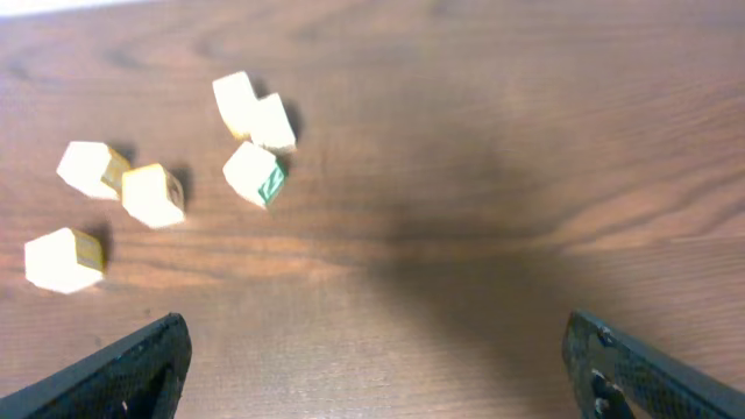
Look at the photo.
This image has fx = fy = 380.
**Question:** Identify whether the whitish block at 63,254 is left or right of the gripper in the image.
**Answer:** left

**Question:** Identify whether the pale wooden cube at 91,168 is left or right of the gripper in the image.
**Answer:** left

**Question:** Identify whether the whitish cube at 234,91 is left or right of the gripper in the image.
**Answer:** left

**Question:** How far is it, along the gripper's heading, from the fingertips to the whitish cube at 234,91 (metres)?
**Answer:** 0.249 m

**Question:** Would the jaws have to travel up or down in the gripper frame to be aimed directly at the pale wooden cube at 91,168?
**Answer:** down

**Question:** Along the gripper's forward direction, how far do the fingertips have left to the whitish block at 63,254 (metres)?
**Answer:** 0.151 m

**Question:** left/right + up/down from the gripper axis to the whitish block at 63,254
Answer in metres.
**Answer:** left: 0.215 m, down: 0.067 m

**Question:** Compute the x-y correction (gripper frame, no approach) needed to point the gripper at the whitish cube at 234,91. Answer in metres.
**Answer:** left: 0.112 m, up: 0.030 m

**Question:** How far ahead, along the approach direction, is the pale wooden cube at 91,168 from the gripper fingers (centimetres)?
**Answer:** 20.3 cm

